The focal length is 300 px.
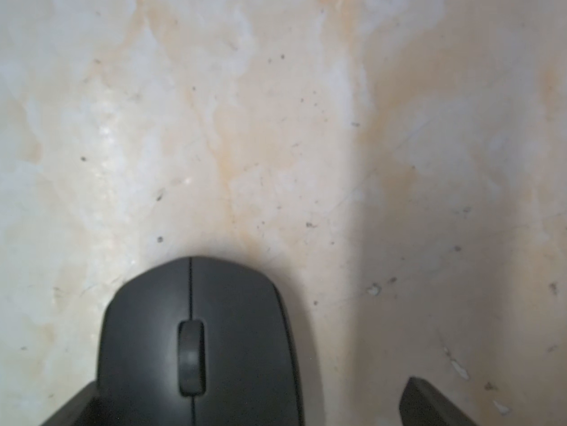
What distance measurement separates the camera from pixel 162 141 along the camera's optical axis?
9.1cm

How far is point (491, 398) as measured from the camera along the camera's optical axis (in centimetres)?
11.1

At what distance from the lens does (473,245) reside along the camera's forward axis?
106 mm

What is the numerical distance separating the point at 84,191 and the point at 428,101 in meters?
0.112

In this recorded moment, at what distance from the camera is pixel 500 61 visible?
102 mm

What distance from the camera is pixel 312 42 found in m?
0.094

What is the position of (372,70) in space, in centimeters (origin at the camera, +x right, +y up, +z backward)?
(2.7, 4.1, -9.7)

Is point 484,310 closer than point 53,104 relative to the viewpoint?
No

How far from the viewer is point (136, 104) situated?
9.0 centimetres

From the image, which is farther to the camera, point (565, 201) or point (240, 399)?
point (565, 201)

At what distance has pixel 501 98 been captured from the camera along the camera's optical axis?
103mm

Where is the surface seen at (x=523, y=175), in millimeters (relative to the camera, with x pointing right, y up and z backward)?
(78, 11, -106)

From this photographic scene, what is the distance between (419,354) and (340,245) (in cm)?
4.4

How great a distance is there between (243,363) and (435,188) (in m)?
0.078

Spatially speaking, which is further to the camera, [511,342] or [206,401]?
[511,342]

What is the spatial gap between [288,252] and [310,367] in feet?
0.121

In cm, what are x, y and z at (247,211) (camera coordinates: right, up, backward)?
(-1.2, 0.0, -9.6)

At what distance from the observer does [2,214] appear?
0.088 m

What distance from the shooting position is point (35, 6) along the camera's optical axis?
8.4cm
